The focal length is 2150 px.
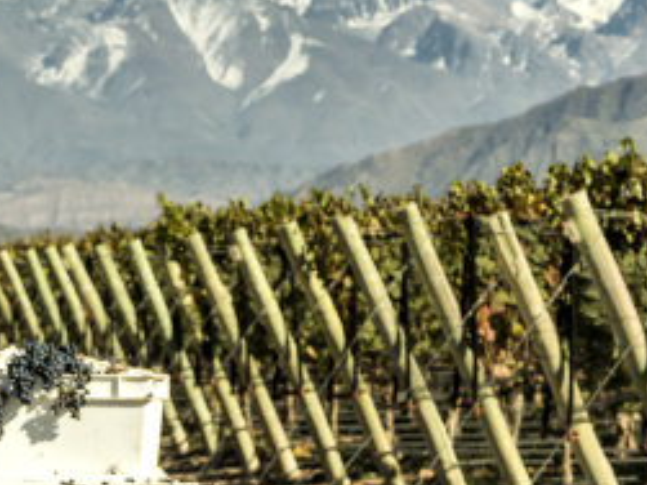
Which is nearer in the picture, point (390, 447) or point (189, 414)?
point (390, 447)

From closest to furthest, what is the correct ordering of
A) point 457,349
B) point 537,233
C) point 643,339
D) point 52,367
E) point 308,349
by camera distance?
point 52,367, point 643,339, point 457,349, point 537,233, point 308,349

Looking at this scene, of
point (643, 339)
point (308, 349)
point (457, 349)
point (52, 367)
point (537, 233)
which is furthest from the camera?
point (308, 349)

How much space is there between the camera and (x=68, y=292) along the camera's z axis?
3597 cm

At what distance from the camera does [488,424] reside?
20.5m

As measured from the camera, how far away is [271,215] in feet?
118

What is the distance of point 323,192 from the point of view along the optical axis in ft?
107

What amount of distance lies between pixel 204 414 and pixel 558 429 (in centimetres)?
567

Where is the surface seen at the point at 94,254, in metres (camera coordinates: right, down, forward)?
(-3.99, 0.21, 37.71)

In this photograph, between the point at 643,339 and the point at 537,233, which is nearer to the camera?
the point at 643,339

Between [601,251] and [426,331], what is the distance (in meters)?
11.5

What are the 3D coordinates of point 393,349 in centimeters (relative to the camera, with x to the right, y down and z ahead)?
(74, 115, 2299)

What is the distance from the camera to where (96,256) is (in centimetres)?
3601

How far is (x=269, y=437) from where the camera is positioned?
28.9 m

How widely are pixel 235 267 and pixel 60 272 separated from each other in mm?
4802

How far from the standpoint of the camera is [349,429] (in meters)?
35.0

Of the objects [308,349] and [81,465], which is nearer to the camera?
[81,465]

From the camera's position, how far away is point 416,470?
2852cm

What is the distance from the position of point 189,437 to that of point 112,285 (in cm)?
353

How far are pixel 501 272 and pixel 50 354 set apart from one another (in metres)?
6.28

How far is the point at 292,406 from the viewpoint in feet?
104

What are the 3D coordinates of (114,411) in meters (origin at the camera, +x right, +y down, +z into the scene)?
(-1.41, 1.14, 14.52)

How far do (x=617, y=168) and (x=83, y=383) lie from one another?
12.4 metres
